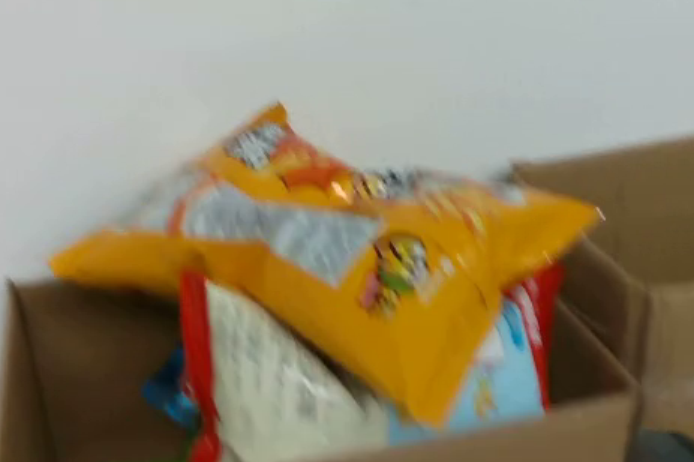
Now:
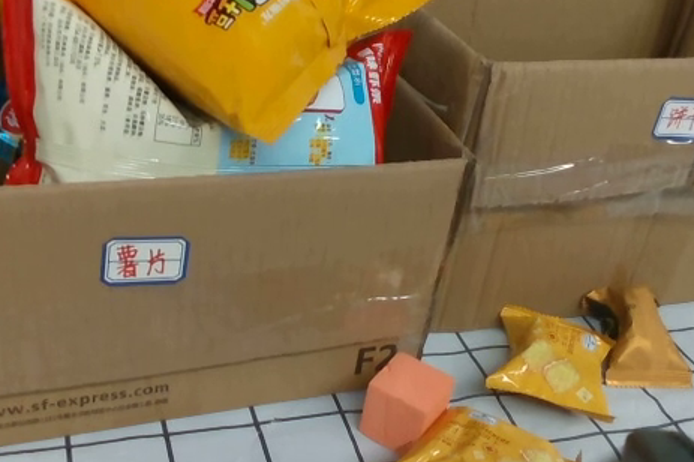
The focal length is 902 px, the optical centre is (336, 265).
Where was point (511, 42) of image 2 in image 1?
[661, 217]
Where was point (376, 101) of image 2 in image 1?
[536, 341]
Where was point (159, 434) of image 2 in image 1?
out of view
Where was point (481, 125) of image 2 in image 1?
[645, 350]
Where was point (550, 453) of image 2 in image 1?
out of view
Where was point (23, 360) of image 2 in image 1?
out of view
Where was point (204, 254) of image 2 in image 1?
out of view
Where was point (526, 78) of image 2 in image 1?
[688, 303]
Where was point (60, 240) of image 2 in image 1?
out of view
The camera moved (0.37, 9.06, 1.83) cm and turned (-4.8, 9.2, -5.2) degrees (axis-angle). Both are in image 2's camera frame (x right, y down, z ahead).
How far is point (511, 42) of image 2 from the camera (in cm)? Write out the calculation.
Same point in image 1: (661, 217)
Lens distortion: small
Corrected for the turn = (661, 217) rotated by (4.8, -9.2, 5.2) degrees = (513, 167)
Disparity in y = 167 - 42 = 125 px
Pixels from centre = 167 - 265 = -98 px
Depth = (focal length * move down - pixels from centre * move ahead) / disparity = (902 * 9.06 - (-98) * 1.83) / 125 = (8172.12 - (-179.34)) / 125 = 8351.46 / 125 = 66.8 cm
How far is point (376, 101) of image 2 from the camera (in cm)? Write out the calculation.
Same point in image 1: (536, 341)
Lens distortion: small
Corrected for the turn = (536, 341) rotated by (4.8, -9.2, 5.2) degrees = (384, 275)
Disparity in y = 275 - 101 = 174 px
Pixels from centre = 275 - 265 = 10 px
Depth = (focal length * move down - pixels from centre * move ahead) / disparity = (902 * 9.06 - 10 * 1.83) / 174 = (8172.12 - 18.3) / 174 = 8153.82 / 174 = 46.9 cm
